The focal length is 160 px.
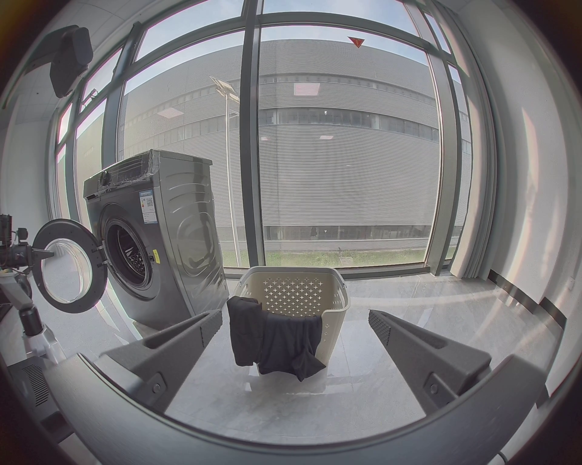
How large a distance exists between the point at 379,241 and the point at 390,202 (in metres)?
0.305

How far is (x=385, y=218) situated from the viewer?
1.066 metres

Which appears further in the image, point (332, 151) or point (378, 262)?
point (378, 262)

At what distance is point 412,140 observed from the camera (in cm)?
86.6

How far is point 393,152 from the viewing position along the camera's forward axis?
2.975 ft

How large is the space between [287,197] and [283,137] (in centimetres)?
39.3

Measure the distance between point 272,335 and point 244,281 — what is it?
24.5cm

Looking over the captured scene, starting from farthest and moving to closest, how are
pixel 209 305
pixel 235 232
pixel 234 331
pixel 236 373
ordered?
1. pixel 235 232
2. pixel 209 305
3. pixel 236 373
4. pixel 234 331

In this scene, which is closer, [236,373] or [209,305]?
[236,373]

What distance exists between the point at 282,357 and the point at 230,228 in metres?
0.908

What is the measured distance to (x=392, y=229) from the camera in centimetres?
109.0

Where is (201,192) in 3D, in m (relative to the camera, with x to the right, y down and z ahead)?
(-0.417, -0.185, 0.665)

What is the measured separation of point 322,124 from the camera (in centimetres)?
87.2

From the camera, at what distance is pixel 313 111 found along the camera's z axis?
2.751 feet

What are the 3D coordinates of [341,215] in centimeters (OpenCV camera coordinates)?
(35.2, -11.9, 106.7)

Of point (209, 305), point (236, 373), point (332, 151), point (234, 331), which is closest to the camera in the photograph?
point (234, 331)

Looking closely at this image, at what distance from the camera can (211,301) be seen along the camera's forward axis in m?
0.727

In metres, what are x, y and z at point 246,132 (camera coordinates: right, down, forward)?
(-0.250, -0.566, 0.783)

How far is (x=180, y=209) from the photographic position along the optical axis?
0.524 m

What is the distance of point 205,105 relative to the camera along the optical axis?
2.774 feet

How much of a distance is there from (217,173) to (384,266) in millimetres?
1480

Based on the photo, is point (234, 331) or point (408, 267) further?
point (408, 267)

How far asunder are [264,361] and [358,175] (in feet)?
3.681
